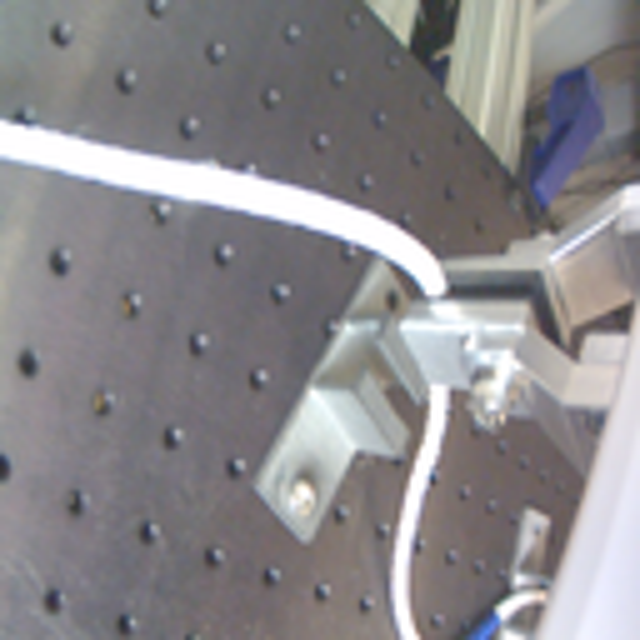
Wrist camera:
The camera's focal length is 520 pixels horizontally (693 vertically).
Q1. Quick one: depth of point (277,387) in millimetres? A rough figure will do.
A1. 187 millimeters

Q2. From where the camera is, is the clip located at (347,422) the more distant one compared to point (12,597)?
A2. yes

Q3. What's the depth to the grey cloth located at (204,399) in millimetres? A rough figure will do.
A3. grey cloth not visible

